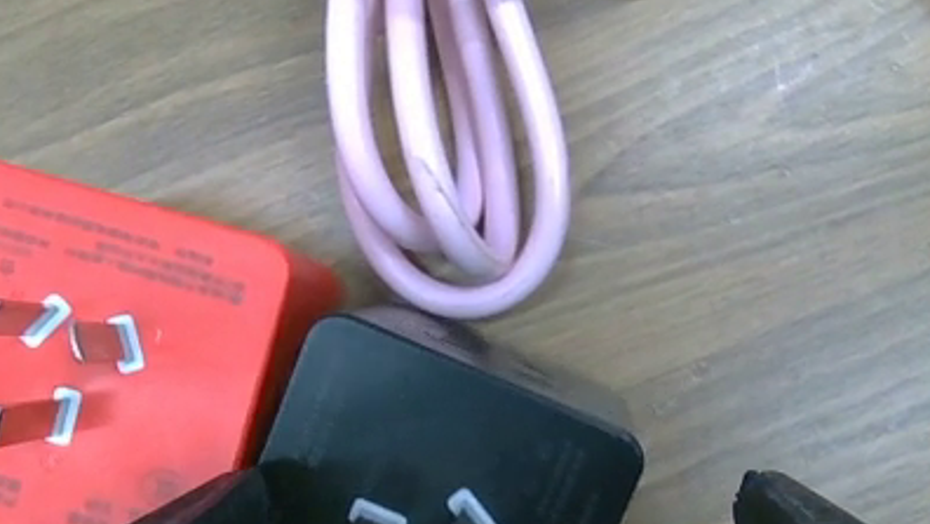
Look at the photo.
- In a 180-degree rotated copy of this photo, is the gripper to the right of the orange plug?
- No
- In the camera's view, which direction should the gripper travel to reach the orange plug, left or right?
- Left
